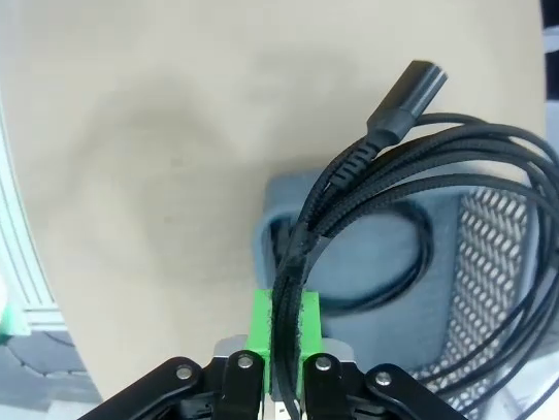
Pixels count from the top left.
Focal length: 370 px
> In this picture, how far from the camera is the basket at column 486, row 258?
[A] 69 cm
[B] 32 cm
[B]
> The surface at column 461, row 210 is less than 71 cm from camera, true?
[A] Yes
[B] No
[A]
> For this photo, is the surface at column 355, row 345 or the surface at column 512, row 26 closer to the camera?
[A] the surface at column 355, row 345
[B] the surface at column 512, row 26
[B]
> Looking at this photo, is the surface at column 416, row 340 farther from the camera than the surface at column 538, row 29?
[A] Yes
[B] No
[A]
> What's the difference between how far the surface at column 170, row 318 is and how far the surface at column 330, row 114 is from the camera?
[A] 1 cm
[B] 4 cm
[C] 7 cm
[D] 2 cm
[C]
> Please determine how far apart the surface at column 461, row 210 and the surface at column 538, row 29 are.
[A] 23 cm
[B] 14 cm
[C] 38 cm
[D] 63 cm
[A]
